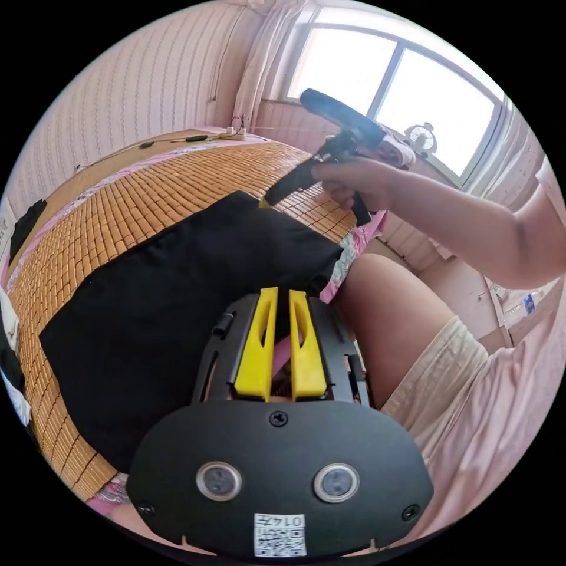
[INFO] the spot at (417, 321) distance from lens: 0.225m.
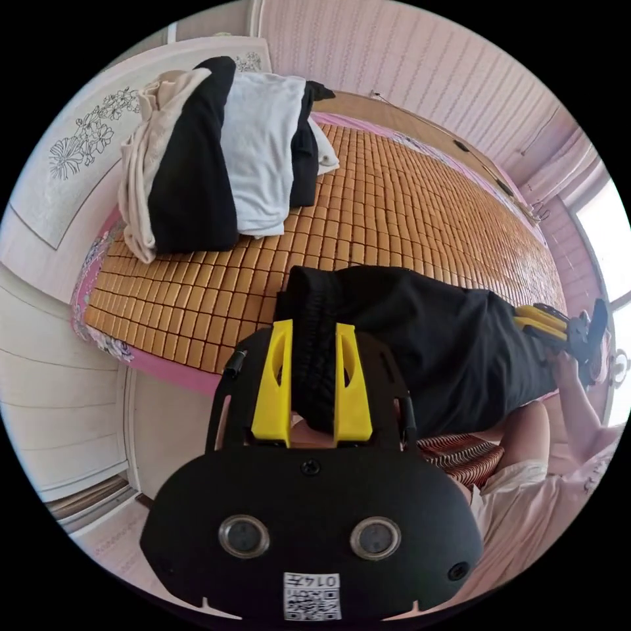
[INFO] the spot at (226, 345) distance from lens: 0.264m.
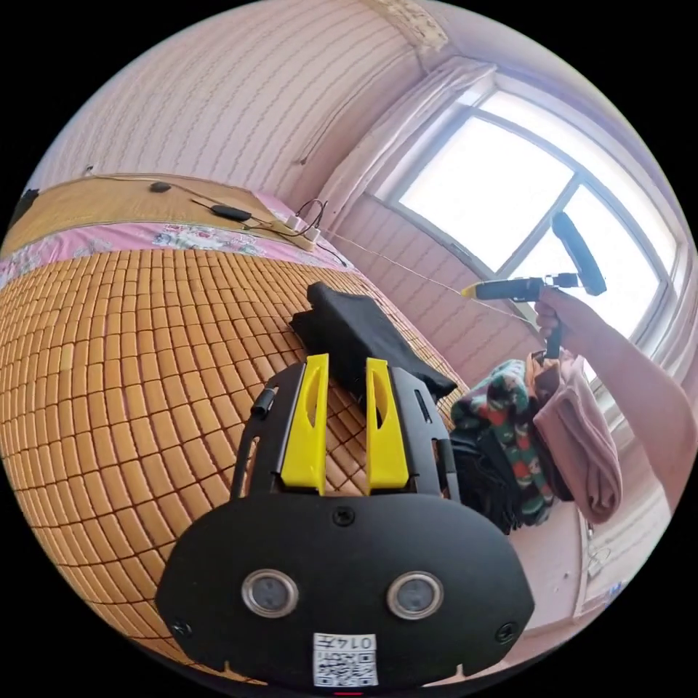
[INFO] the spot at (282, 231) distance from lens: 0.705m.
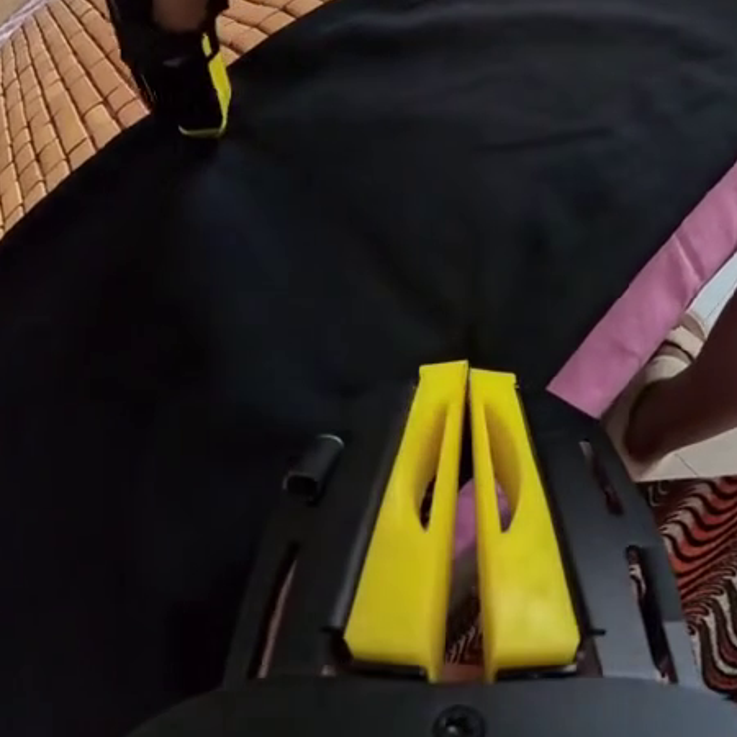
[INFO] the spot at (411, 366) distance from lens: 0.190m.
